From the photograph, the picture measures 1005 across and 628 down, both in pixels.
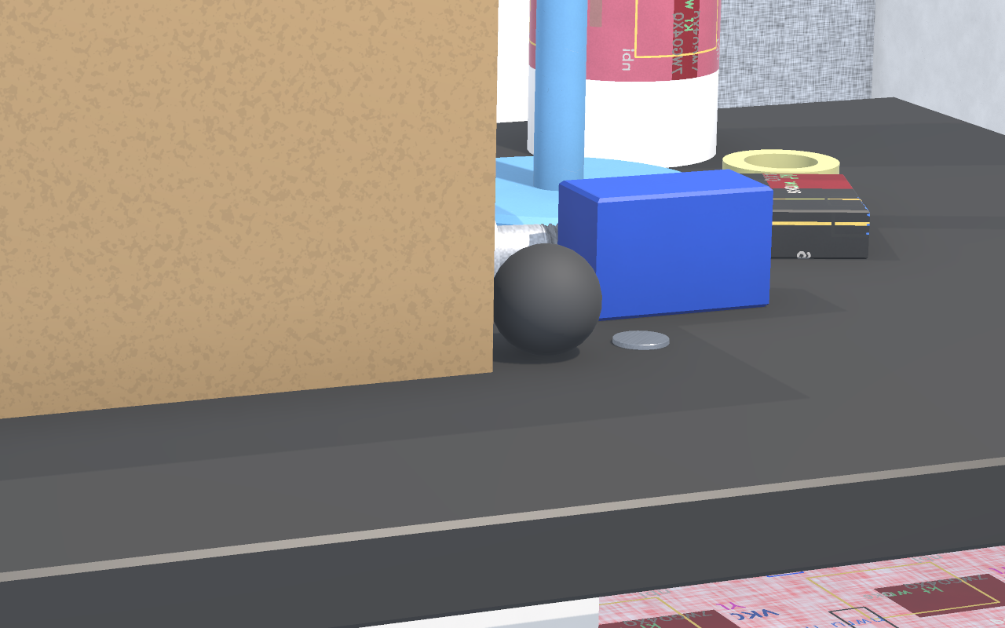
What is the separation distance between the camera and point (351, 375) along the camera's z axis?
1120 millimetres

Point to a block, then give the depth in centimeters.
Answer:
[671, 240], 121.5 centimeters

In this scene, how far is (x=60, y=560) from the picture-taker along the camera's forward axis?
935 mm

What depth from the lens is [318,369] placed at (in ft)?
3.66

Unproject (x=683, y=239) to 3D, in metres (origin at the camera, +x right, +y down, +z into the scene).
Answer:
(0.067, -0.028, 1.217)

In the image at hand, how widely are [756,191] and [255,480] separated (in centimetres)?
28.8

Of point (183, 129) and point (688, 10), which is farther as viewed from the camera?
point (688, 10)

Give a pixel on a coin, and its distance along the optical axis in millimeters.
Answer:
(641,340), 1179 millimeters

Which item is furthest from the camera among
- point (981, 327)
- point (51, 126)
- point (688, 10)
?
point (688, 10)

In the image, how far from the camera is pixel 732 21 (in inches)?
203.08

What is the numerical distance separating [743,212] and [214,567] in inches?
13.58

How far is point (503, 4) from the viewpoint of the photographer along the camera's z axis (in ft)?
6.47

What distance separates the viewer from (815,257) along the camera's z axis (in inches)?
51.82

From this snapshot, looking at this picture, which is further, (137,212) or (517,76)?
(517,76)

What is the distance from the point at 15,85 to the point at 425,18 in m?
0.14

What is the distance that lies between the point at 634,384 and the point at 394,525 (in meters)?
0.18

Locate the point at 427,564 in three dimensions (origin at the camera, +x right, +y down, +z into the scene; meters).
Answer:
(-0.022, 0.075, 0.974)

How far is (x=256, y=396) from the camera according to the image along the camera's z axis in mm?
1105

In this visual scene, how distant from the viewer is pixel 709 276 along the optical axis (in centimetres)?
122.5
